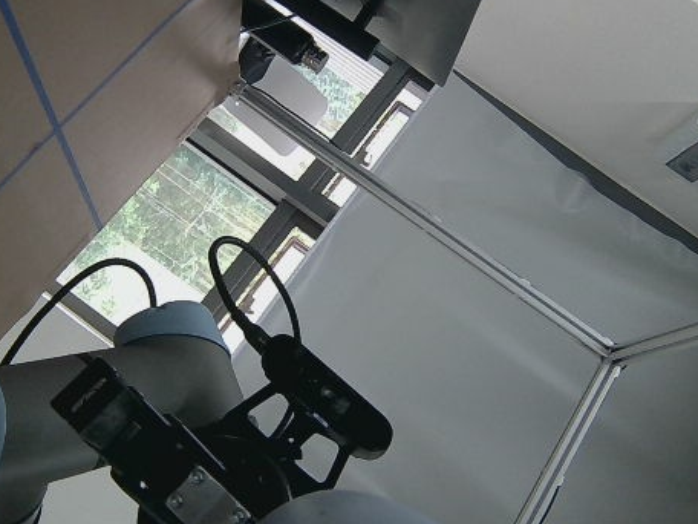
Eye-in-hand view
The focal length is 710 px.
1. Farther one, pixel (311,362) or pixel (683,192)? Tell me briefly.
Comparing how far pixel (311,362) and pixel (683,192) are from the camera, the farther is pixel (683,192).
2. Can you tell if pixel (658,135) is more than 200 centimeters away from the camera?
Yes.
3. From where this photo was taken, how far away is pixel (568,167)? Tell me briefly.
Pixel (568,167) sits 296 centimeters from the camera.
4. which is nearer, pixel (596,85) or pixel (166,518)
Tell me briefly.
Checking pixel (596,85) against pixel (166,518), the one with less depth is pixel (166,518).
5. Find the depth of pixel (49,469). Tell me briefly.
The distance from the camera to pixel (49,469) is 46 centimeters.
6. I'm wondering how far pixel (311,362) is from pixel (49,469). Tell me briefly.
The distance of pixel (49,469) from pixel (311,362) is about 19 centimeters.
